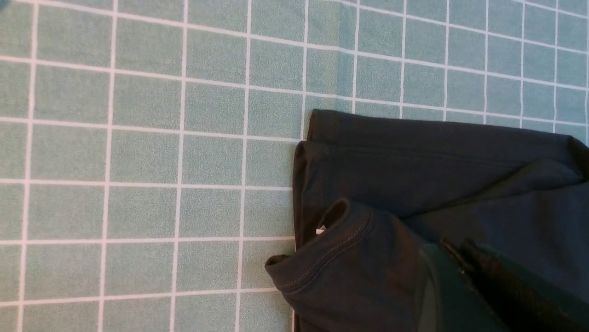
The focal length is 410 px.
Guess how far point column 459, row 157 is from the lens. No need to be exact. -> 0.39 metres
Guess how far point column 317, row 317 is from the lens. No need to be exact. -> 0.31 metres
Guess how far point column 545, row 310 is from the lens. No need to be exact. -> 0.08 metres
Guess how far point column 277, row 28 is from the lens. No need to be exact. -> 0.33 metres
